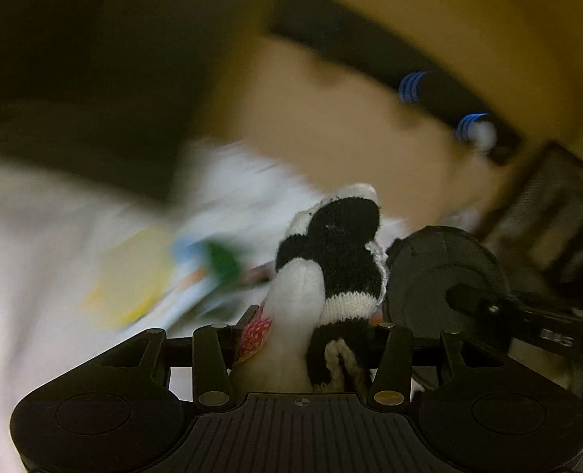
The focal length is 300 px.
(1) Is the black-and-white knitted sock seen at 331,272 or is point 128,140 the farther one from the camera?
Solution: Point 128,140.
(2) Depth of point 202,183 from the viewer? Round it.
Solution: 0.40 metres.
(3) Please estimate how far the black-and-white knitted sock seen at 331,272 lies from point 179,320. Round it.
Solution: 0.23 metres.
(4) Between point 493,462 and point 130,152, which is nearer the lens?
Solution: Point 493,462.
